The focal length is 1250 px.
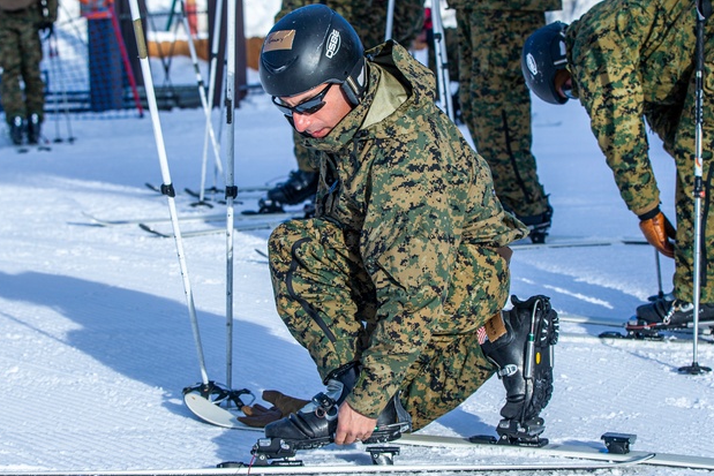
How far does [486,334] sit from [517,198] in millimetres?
2884

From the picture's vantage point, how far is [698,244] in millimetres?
4079

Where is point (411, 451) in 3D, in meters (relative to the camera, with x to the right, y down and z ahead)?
(0.14, 0.55, 3.27)

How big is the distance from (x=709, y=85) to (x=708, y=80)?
20 mm

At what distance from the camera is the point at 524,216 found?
6056 millimetres

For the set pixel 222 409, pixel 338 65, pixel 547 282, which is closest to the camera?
pixel 338 65

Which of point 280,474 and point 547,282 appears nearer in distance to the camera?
point 280,474

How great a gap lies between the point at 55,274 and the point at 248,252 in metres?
0.94

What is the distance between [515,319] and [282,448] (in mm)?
673

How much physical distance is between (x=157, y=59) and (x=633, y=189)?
1665 centimetres

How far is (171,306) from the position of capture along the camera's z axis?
16.5ft

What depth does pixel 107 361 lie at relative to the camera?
4.26 metres

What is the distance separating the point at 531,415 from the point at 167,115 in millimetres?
11772

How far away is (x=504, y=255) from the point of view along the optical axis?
3.24 m

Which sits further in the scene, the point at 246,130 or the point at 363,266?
the point at 246,130

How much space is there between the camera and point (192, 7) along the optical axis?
64.8 ft

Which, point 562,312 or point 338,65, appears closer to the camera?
point 338,65

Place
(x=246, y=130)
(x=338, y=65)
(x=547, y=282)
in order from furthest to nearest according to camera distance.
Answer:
(x=246, y=130) > (x=547, y=282) > (x=338, y=65)

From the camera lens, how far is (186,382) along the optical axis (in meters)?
4.00

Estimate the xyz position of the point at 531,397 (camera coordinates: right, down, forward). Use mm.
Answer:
(446, 407, 3233)

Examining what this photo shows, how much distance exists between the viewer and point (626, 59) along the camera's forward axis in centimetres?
414

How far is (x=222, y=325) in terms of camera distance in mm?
4701

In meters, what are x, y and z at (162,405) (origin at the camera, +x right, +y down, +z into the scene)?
(-0.58, 0.50, 3.74)
